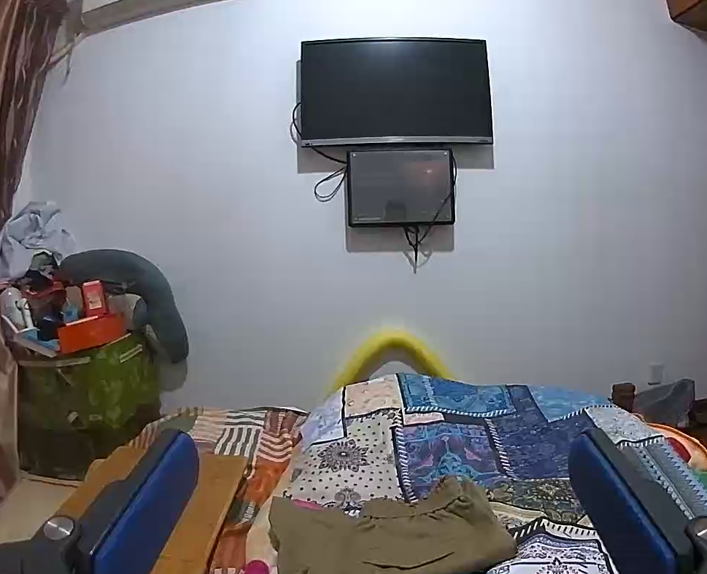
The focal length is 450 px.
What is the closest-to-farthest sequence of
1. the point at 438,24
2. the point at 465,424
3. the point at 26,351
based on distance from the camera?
the point at 465,424 < the point at 26,351 < the point at 438,24

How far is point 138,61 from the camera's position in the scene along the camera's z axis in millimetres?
1629

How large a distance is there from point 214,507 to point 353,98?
142.0cm

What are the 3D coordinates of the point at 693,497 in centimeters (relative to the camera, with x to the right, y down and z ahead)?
(52.7, 32.6, 49.6)

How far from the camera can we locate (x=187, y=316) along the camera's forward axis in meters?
1.722

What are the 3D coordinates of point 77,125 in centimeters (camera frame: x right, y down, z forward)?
(-124.4, -73.0, 165.0)

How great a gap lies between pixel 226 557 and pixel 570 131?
184.2 cm

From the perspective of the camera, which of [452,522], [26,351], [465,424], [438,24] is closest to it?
[452,522]

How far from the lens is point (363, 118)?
5.200ft

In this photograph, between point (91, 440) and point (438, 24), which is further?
point (438, 24)

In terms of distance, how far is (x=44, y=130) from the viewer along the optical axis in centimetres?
164.6

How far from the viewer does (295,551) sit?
510 mm

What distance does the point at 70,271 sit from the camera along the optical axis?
4.922 ft

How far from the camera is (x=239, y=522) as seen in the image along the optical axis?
74.5 cm

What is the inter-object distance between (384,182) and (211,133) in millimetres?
715

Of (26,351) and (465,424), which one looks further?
(26,351)

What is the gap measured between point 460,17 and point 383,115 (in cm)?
57.6

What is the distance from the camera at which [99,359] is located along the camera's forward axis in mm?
1309

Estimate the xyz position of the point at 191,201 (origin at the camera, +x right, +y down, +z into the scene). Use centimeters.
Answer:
(-64.2, -33.9, 168.2)

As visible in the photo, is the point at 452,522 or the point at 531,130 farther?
the point at 531,130

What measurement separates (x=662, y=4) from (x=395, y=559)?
2529mm

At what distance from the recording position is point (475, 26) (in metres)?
1.583

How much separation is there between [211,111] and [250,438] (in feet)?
4.161
